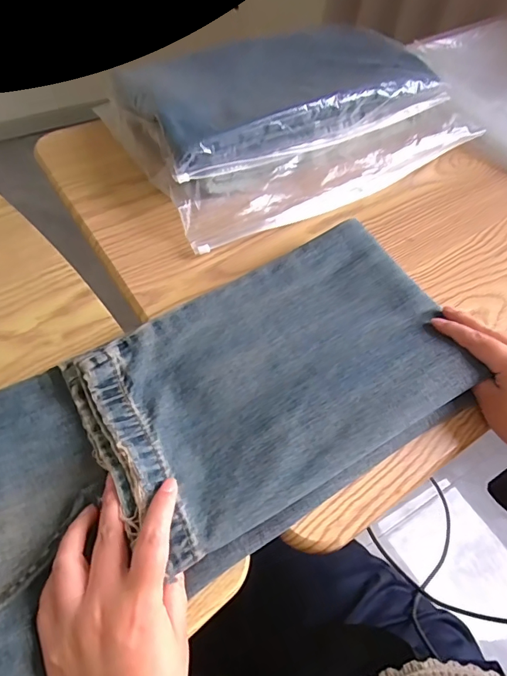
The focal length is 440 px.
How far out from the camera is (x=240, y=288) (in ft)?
1.378

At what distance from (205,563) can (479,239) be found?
46.7 centimetres

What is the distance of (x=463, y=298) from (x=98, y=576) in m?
0.414

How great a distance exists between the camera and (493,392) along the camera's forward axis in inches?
14.42

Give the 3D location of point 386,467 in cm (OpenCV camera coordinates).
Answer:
(10.8, 10.5, 35.9)

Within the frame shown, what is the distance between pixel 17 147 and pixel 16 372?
446 mm

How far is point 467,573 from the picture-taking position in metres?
0.997

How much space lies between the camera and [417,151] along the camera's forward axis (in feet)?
1.833

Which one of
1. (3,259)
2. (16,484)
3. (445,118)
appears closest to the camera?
(16,484)

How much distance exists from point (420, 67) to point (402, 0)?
91.5 cm

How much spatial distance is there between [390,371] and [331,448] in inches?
3.46

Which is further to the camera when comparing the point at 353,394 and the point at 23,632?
the point at 353,394

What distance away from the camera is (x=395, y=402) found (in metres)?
0.347

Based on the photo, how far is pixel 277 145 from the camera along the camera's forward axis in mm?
503

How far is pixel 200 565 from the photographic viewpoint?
306 mm

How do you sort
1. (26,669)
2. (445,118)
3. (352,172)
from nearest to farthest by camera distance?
(26,669), (352,172), (445,118)

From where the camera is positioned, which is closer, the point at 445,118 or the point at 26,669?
the point at 26,669

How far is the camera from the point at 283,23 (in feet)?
4.856

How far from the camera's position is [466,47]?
27.90 inches

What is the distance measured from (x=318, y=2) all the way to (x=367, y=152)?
118.0 cm

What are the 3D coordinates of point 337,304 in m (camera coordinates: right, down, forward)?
(0.082, -0.032, 0.434)

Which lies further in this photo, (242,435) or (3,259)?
(3,259)

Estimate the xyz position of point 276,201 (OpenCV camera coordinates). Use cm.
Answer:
(2.6, -15.4, 50.1)
